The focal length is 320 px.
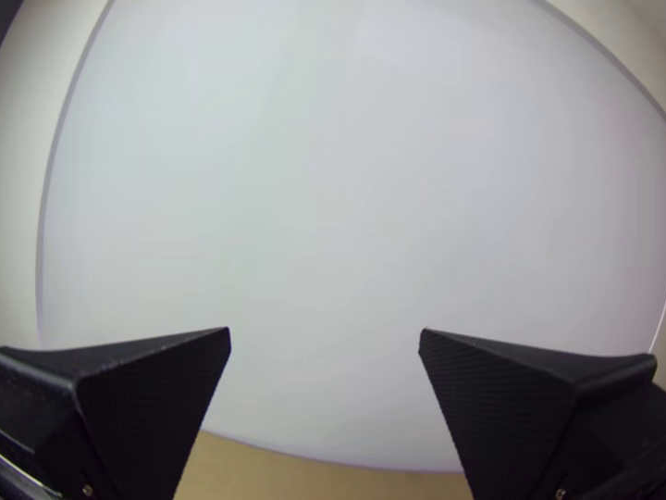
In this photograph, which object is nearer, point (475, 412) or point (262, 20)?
point (475, 412)

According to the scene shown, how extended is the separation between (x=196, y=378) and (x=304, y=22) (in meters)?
0.612

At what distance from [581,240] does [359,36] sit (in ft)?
2.144

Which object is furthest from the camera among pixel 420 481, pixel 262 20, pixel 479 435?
pixel 420 481

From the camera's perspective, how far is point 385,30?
49.3 centimetres

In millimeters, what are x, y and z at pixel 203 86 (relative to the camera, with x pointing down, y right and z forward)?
(-299, -234, 492)

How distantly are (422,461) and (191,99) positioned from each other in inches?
36.76

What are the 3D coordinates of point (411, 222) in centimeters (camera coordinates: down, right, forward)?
(-4.8, 13.6, 54.8)

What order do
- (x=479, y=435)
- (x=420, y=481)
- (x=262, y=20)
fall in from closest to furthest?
(x=479, y=435)
(x=262, y=20)
(x=420, y=481)

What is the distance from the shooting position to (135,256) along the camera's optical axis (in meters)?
0.525

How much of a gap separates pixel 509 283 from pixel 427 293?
0.186 metres

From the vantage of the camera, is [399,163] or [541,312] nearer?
[399,163]

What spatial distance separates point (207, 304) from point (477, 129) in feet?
1.965

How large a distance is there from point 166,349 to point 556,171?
74.1 cm

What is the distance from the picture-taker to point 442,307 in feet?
1.891

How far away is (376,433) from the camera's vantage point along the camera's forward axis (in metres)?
0.611

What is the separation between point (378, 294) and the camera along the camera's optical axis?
0.563 meters

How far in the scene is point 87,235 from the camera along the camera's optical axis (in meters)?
0.513

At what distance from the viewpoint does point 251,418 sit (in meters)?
0.586

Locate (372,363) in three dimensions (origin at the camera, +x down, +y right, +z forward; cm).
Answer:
(21.7, 7.6, 58.3)

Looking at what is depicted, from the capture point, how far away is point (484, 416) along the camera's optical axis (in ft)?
0.216

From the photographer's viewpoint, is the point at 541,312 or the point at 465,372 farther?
the point at 541,312

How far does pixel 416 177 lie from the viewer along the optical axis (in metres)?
0.537
